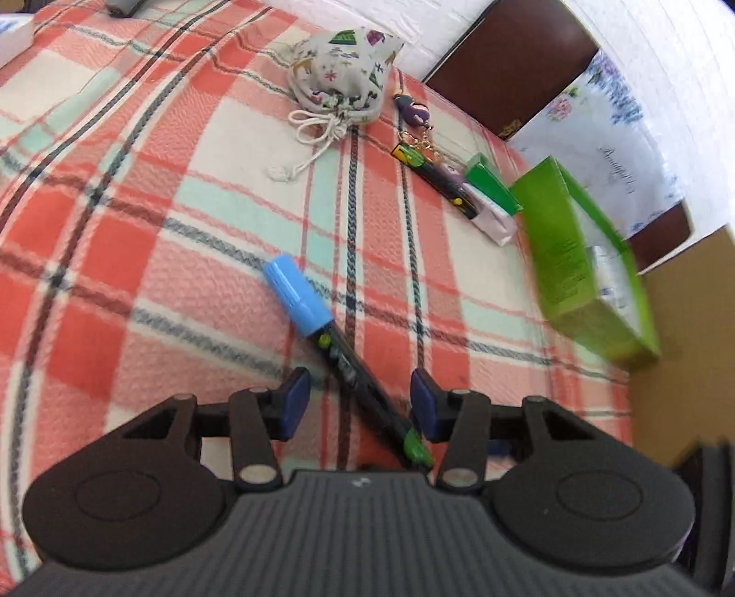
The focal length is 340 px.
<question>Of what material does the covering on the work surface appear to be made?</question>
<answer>The covering appears to be made of woven fabric.</answer>
<question>Can you tell me whether the blue cap near (300, 297) or the point near (494, 222) is closer to the camera? Answer in a sentence.</question>
<answer>That would be the blue cap.</answer>
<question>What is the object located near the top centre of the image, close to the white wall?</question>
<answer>A small drawstring pouch</answer>
<question>Tell me how far into the scene the purple keychain near (416, 110) sits, measured from the camera. Tell me briefly.</question>
<answer>Close to 12.2 inches.</answer>
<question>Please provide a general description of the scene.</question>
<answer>A dark gripper with two fingers is positioned over a table covered with a red, white and green plaid cloth. A black marker with a blue end lies between the fingers, while a patterned drawstring pouch, a second marker, a small purple figure and a green box lie farther back. A white brick wall is visible behind the table.</answer>
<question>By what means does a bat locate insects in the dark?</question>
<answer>Many bats locate insects by echolocation, emitting sounds and listening for the returning echoes.</answer>
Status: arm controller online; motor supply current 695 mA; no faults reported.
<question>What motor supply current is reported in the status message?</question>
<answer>695 mA</answer>
